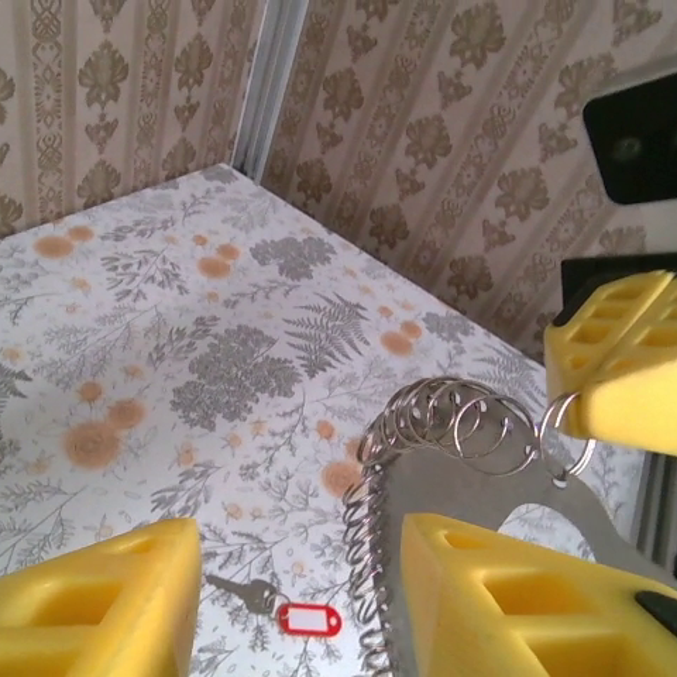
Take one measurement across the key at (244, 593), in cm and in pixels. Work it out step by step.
Real size ~ 4.8 cm
Endpoints: (211, 585), (274, 600)
Apparent size = sqrt((274 - 211)**2 + (600 - 585)**2) = 65 px
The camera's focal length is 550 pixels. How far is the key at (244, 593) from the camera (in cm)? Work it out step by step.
Depth = focal length * real size / apparent size = 550 * 4.8 / 65 = 40.6 cm
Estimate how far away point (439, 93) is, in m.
0.690
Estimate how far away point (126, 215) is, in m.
0.693
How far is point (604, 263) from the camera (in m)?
0.206
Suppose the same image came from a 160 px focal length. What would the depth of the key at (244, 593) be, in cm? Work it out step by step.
Depth = focal length * real size / apparent size = 160 * 4.8 / 65 = 11.8 cm
